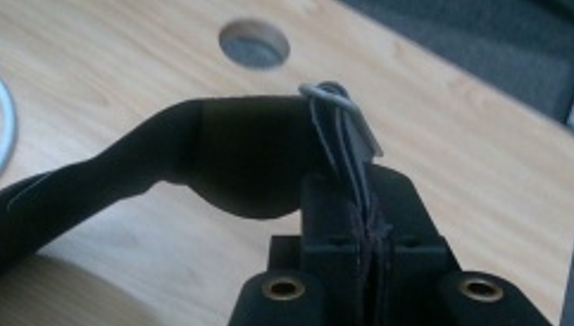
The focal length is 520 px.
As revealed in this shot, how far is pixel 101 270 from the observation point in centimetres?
25.3

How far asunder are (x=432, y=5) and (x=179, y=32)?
1280mm

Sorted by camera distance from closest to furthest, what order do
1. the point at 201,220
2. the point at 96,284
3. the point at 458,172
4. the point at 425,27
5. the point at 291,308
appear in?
the point at 291,308 → the point at 96,284 → the point at 201,220 → the point at 458,172 → the point at 425,27

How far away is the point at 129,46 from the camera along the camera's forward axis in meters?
0.336

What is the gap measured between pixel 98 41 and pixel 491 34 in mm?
1369

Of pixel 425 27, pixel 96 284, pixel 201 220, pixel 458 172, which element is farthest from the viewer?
pixel 425 27

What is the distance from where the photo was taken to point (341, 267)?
0.262 ft

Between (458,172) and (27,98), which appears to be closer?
(27,98)

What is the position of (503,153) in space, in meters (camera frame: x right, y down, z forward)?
(0.154, -0.007, 0.363)

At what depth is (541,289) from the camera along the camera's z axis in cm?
30.8

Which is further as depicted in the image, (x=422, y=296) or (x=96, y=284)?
(x=96, y=284)

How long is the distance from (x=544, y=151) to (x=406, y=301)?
13.44 inches

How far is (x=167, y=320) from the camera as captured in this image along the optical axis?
247 mm

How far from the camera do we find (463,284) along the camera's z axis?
0.240 feet

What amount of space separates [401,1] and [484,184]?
4.011 feet

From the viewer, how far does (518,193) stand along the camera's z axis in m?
0.345

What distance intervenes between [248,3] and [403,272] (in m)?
0.339

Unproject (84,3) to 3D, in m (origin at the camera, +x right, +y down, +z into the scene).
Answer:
(-0.133, -0.105, 0.348)

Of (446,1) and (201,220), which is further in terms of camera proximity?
(446,1)

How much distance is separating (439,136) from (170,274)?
8.06 inches

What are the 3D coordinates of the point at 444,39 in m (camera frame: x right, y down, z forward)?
(0.427, -0.335, 1.408)

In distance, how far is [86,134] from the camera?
11.53 inches

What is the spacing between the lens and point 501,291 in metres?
0.071
